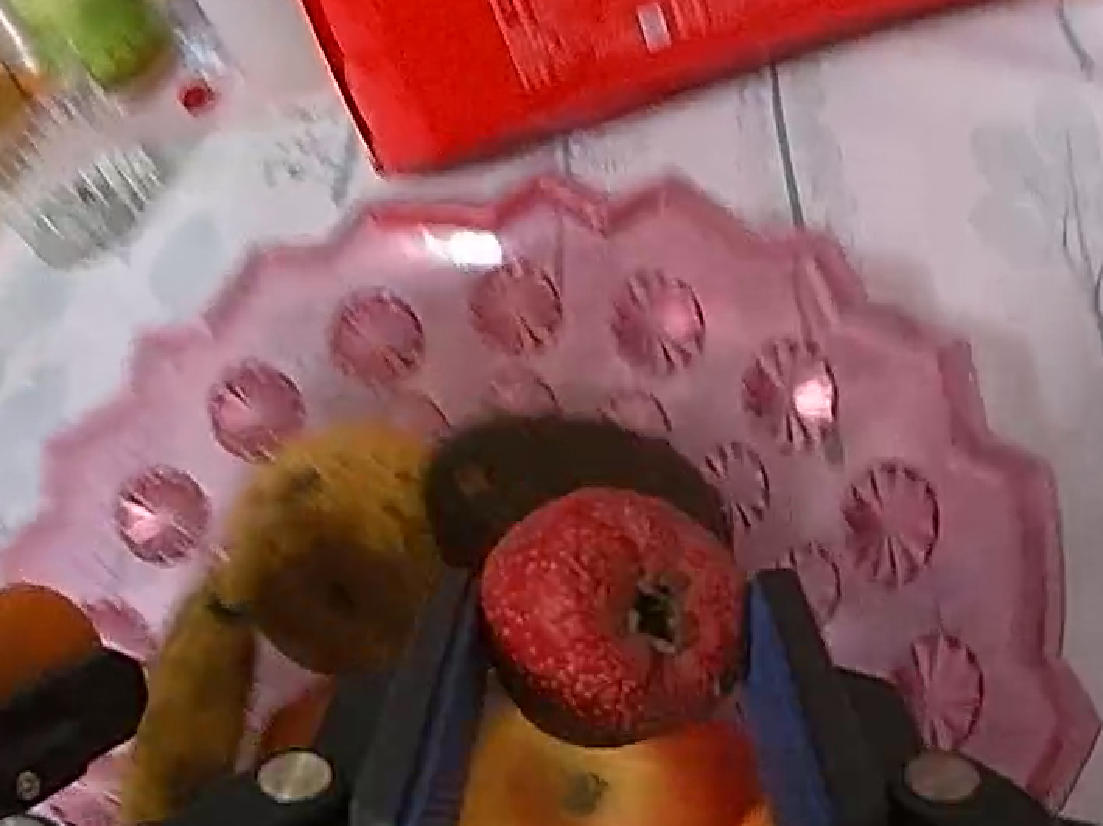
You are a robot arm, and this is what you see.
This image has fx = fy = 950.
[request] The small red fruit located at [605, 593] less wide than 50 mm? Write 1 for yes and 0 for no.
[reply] 1
